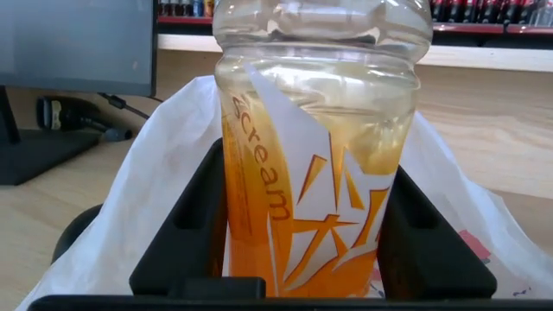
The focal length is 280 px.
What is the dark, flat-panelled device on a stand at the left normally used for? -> It is a monitor, which is normally used for displaying visual output from a computer.
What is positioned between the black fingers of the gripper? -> A clear plastic bottle with an orange and white label is positioned between the gripper's fingers.
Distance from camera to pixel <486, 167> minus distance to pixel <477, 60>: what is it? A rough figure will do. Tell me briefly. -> Pixel <486, 167> is farther from the camera than pixel <477, 60> by 11 centimeters.
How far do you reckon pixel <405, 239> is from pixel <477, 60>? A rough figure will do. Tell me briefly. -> Taking depth into account, pixel <405, 239> and pixel <477, 60> are 29 centimeters apart.
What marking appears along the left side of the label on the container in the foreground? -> The word "scream" is printed vertically in orange lettering.
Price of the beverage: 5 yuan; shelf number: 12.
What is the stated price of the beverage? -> 5 yuan
